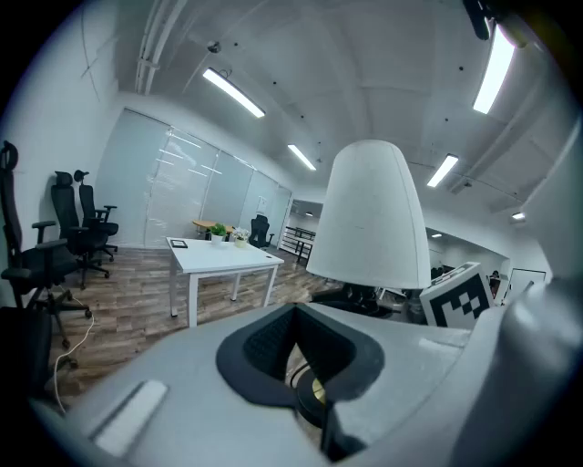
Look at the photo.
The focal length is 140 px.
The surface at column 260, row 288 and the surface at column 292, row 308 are 215.7 centimetres apart.
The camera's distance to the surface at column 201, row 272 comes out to 67.4 centimetres.
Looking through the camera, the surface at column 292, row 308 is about 9.8 centimetres away.
